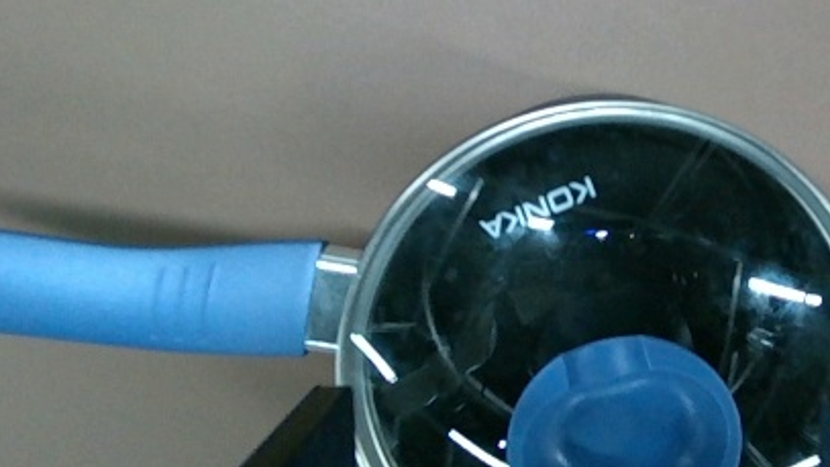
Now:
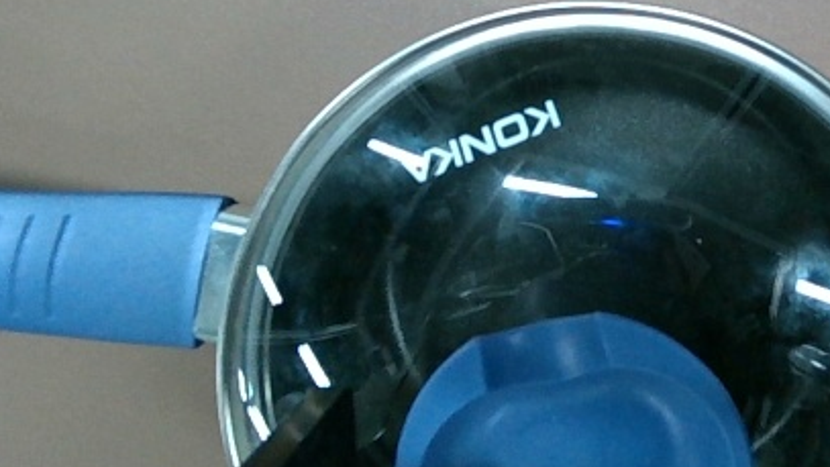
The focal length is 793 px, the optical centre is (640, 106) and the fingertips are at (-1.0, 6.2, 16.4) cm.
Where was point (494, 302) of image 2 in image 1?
[544, 313]
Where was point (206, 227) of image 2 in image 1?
[312, 265]
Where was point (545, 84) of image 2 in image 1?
[581, 160]
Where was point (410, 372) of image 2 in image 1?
[483, 368]
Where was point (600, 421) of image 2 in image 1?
[640, 404]
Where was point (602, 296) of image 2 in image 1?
[624, 308]
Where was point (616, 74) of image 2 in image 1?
[632, 150]
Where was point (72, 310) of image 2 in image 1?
[219, 334]
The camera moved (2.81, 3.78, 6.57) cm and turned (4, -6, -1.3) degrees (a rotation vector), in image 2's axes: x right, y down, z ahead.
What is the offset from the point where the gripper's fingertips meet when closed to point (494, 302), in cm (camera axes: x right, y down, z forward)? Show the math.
In image 1: (544, 313)
Lens distortion: small
Corrected for the turn = (544, 313) rotated by (-4, 6, 1.3) degrees = (621, 370)
Parallax in x = 621 - 494 = 127 px
Pixels from centre = 621 - 640 = -19 px
Depth = (focal length × move right - pixels from centre × move ahead) / parallax = (793 × 2.81 - (-19) × 6.57) / 127 = (2228.33 - (-124.83)) / 127 = 2353.16 / 127 = 18.5 cm
Right of the camera = (x - centre x) × depth / focal length = (494 - 640) × 18.5 / 793 = -3.4 cm
Down from the camera = (y - centre y) × depth / focal length = (302 - 106) × 18.5 / 793 = 4.6 cm
Offset = (right, down, depth) - fingertips = (-3.4, 4.6, 18.5) - (-1.0, 6.2, 16.4) = (-2.4, -1.6, 2.1) cm
If I closed now, would that point be between the fingertips? no
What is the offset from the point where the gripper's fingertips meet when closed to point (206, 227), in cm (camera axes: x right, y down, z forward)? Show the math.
In image 1: (312, 265)
Lens distortion: small
Corrected for the turn = (312, 265) rotated by (-4, 6, 1.3) degrees = (397, 310)
Parallax in x = 397 - 206 = 191 px
Pixels from centre = 397 - 640 = -243 px
Depth = (focal length × move right - pixels from centre × move ahead) / parallax = (793 × 2.81 - (-243) × 6.57) / 191 = (2228.33 - (-1596.51)) / 191 = 3824.84 / 191 = 20.0 cm
Right of the camera = (x - centre x) × depth / focal length = (206 - 640) × 20.0 / 793 = -10.9 cm
Down from the camera = (y - centre y) × depth / focal length = (227 - 106) × 20.0 / 793 = 3.1 cm
Offset = (right, down, depth) - fingertips = (-10.9, 3.1, 20.0) - (-1.0, 6.2, 16.4) = (-9.9, -3.1, 3.6) cm
If I closed now, would that point be between the fingertips? no
